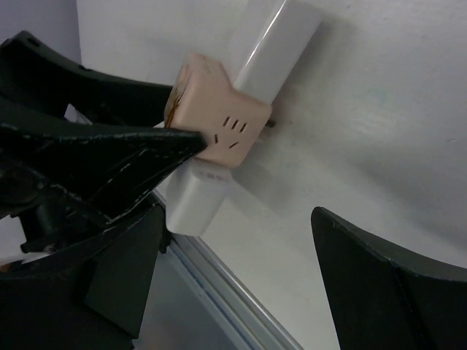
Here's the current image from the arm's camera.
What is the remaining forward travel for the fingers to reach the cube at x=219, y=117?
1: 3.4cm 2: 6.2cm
2
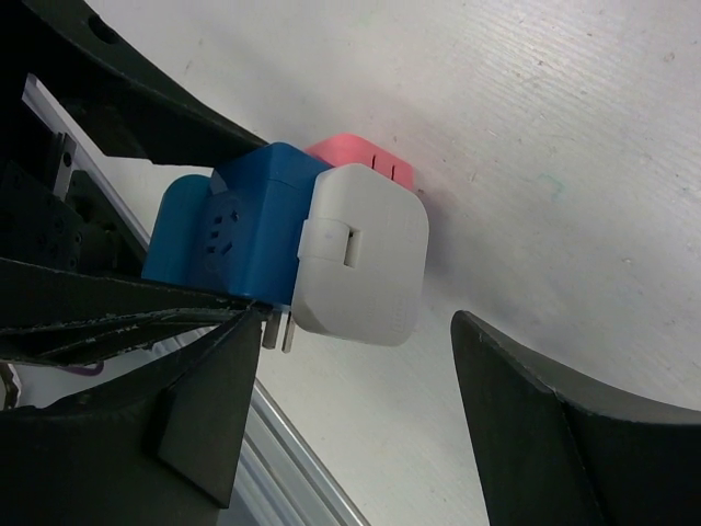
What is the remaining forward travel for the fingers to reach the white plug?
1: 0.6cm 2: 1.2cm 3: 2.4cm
3
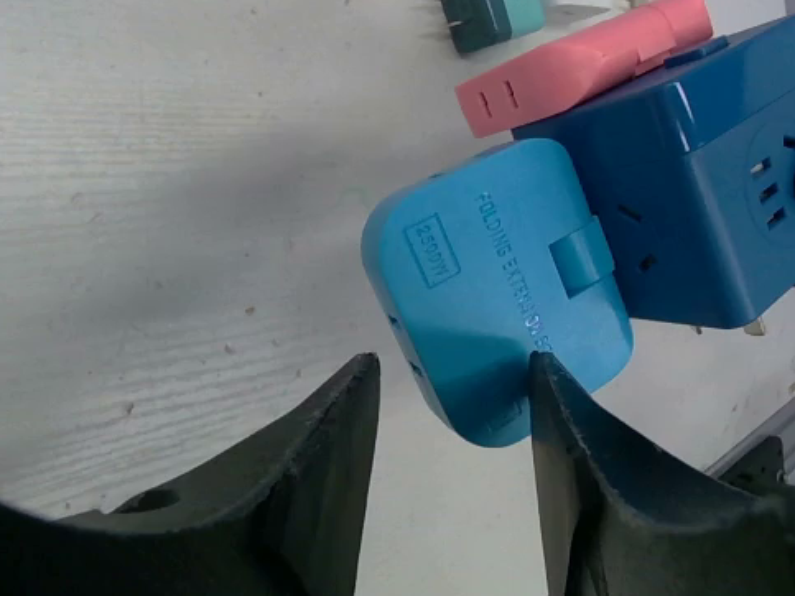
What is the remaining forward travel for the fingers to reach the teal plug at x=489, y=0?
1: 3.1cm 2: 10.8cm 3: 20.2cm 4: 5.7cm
3
